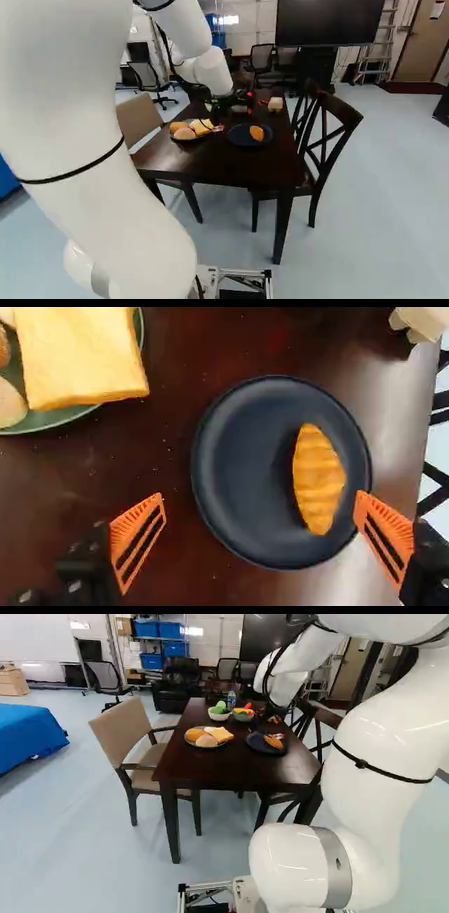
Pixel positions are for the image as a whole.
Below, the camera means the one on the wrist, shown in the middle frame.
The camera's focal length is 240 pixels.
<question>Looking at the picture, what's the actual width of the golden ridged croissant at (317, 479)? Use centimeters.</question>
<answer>6.6cm.</answer>
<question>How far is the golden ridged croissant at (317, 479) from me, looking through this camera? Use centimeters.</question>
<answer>30.1cm.</answer>
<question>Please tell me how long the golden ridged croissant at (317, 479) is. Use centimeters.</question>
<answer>13.6cm.</answer>
